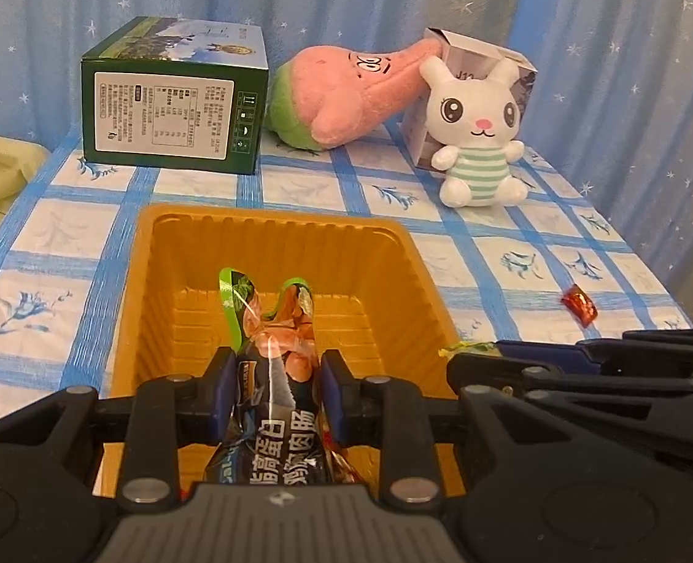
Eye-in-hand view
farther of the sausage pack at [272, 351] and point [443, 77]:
point [443, 77]
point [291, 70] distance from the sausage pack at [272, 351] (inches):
19.5
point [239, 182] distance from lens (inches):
19.2
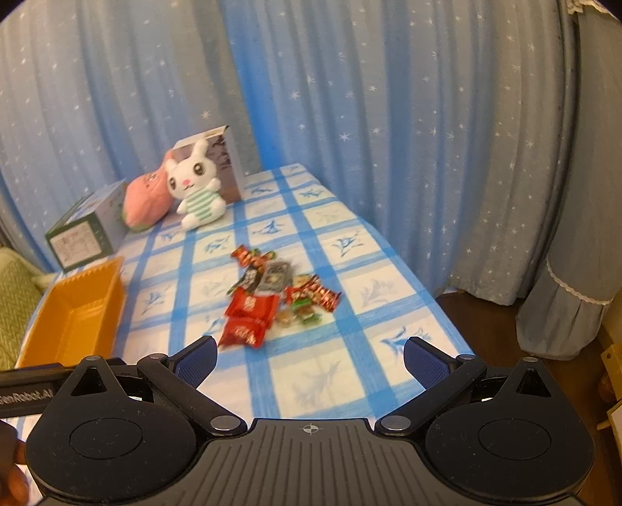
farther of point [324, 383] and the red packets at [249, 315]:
red packets at [249, 315]
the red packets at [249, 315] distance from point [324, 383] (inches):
5.5
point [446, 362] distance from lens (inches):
3.6
